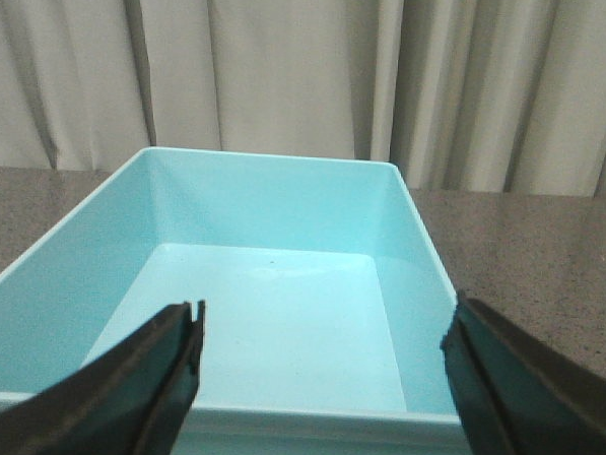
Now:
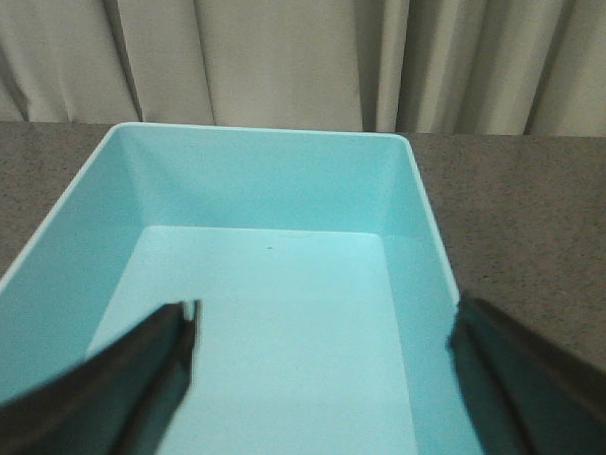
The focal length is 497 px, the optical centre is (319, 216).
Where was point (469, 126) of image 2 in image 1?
[453, 185]
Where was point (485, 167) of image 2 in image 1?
[468, 212]
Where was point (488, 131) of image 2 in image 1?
[471, 188]
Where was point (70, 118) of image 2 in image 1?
[94, 167]
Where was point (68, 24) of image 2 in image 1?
[104, 83]
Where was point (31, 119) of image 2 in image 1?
[59, 167]
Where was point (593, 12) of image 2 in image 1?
[554, 85]
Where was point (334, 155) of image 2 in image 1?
[331, 180]
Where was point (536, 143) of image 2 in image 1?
[513, 197]
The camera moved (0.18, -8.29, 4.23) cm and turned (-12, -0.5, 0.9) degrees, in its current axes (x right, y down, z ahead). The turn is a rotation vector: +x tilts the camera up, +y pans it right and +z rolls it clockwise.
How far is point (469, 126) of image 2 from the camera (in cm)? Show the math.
Same point in image 1: (453, 185)
Lens distortion: small
Without the rotation = (453, 185) rotated by (12, 0.5, -0.9) degrees = (461, 75)
Disparity in y = 75 - 126 = -51 px
Pixels from centre = 75 - 216 = -141 px
Depth = (focal length * move down - pixels from centre * move ahead) / disparity = (497 * (-8.29) - (-141) * 4.23) / (-51) = (-4120.13 - (-596.43)) / (-51) = -3523.7 / (-51) = 69.1 cm
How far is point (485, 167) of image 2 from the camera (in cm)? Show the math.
Same point in image 1: (468, 212)
Lens distortion: small
Without the rotation = (468, 212) rotated by (12, 0.5, -0.9) degrees = (476, 104)
Disparity in y = 104 - 167 = -63 px
Pixels from centre = 104 - 216 = -112 px
Depth = (focal length * move down - pixels from centre * move ahead) / disparity = (497 * (-8.29) - (-112) * 4.23) / (-63) = (-4120.13 - (-473.76)) / (-63) = -3646.37 / (-63) = 57.9 cm
